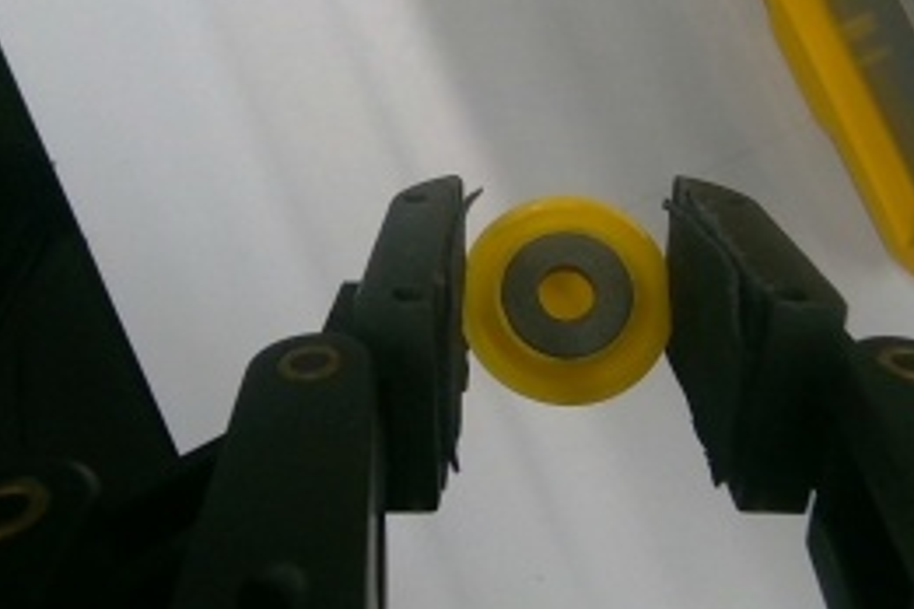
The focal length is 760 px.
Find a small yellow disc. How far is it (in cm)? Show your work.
Pixel: (597, 299)
Endpoints: (567, 197), (567, 404)
Size in pixels = 404 - 197 = 207 px
Real size: about 2.4 cm
Distance = focal length * real size / size in pixels = 760 * 2.4 / 207 = 8.8 cm
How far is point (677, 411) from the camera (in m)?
0.337
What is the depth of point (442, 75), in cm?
34.1
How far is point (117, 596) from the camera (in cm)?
5.9
